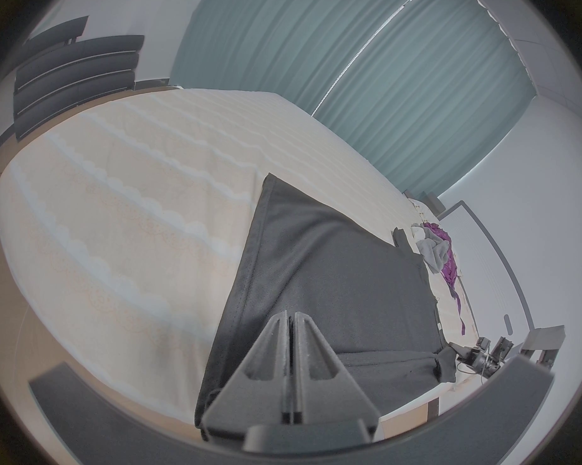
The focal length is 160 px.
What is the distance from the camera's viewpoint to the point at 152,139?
179mm

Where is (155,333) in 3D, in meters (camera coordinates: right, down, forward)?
(-0.098, 0.073, 0.085)

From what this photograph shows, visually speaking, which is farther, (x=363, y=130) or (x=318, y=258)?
(x=363, y=130)

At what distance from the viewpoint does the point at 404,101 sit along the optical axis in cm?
103.7

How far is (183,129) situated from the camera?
0.23 m

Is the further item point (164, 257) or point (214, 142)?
point (214, 142)

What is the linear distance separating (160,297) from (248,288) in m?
0.08

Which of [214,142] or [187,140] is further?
[214,142]

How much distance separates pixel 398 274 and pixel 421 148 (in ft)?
5.61

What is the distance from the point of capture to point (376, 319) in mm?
213

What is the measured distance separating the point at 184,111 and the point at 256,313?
0.40 meters

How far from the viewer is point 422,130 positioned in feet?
3.79

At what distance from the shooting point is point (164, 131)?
0.664ft

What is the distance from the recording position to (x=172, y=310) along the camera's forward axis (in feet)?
0.33

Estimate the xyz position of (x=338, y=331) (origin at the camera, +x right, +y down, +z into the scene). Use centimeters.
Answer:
(5.5, 11.6, 16.8)

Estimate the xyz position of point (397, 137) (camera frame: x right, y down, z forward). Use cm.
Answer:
(102.0, -91.4, 126.5)

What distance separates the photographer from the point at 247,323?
4.99 inches

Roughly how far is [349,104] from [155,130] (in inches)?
61.45

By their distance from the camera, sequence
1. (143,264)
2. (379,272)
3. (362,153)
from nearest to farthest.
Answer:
(143,264) < (379,272) < (362,153)

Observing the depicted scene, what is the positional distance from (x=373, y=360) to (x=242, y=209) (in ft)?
0.83

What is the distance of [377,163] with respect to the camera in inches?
57.63

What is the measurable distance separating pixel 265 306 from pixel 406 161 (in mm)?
1914

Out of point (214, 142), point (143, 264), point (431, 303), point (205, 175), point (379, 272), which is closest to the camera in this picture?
point (143, 264)
